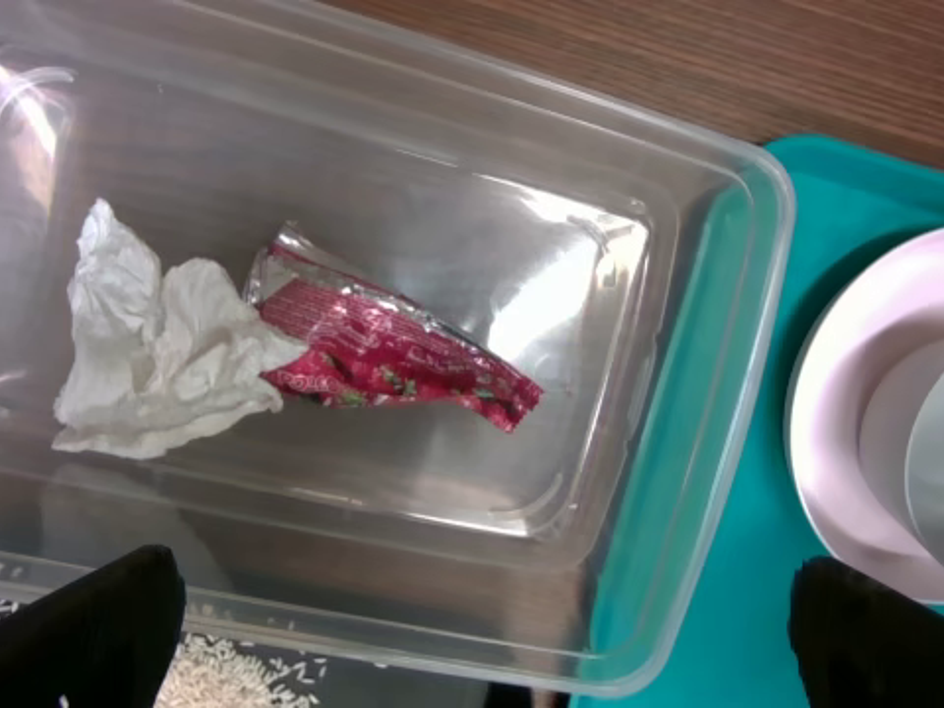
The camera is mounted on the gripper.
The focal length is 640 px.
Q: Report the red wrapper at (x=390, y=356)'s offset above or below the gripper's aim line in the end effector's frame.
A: 4.2 cm down
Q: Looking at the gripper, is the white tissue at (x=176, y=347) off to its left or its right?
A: Left
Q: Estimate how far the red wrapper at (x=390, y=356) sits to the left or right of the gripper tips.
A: 4.0 cm left
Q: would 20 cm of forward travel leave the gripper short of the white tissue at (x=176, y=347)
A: No
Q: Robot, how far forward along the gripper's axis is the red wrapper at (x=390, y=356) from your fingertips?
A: 16.2 cm
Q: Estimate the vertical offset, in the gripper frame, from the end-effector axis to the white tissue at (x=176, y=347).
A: 3.0 cm down
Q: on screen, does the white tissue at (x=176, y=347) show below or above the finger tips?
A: Above
